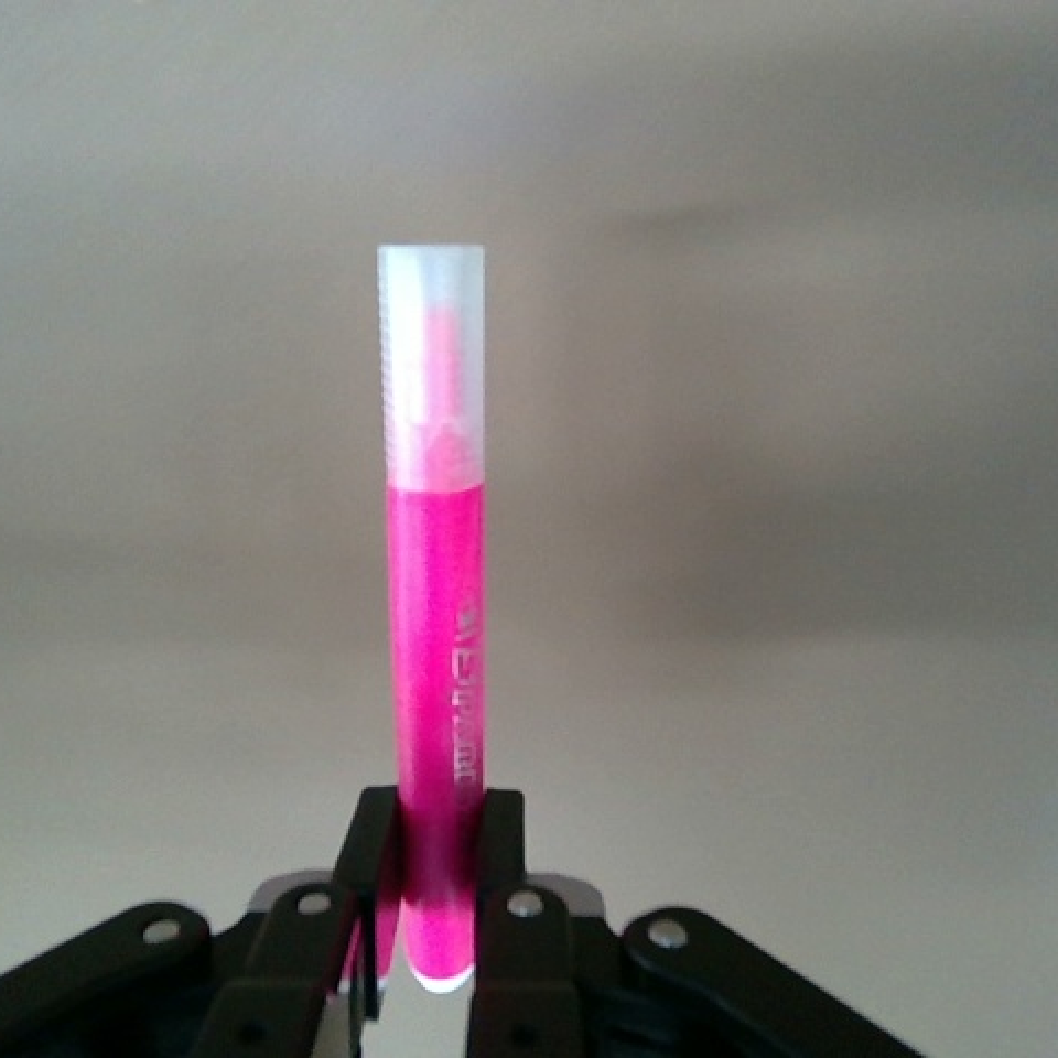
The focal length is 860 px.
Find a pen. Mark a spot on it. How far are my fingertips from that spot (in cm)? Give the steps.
Where the fingertips would meet: pixel (447, 843), depth: about 16.4 cm
Pen: pixel (435, 640), depth: about 13.4 cm
Ahead = object depth - fingertip depth = 13.4 - 16.4 = -3.0 cm
Right of the fingertips: about 0.0 cm
Down from the fingertips: about -4.3 cm
Distance = sqrt(ahead^2 + right^2 + down^2) = sqrt((-3.0)^2 + 0.0^2 + (-4.3)^2) = 5.2 cm
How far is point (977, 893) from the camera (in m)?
0.284
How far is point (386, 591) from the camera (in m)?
0.252
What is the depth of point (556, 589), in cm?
24.3
